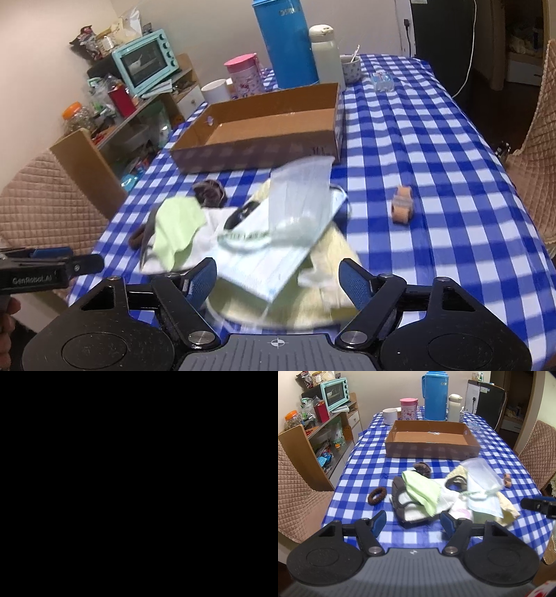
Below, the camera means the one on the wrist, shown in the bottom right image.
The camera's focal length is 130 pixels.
(1) Give me the range from the camera to the checked table at (361, 461). I need it in cm.
Solution: 45.5 centimeters
(2) How far away from the viewer does the spot at (456, 449) sit? I need it in cm.
Solution: 41.9 centimeters
(3) Depth to the cardboard box at (432, 447), please. I need it in cm.
Solution: 42.0 centimeters
(4) The spot at (348, 440) closer than the spot at (461, 428)? Write 1 for yes and 0 for no.
Solution: 0
(5) Now find how far the cardboard box at (432, 447) is from the checked table at (361, 461). I need it in cm.
Solution: 26.4 centimeters
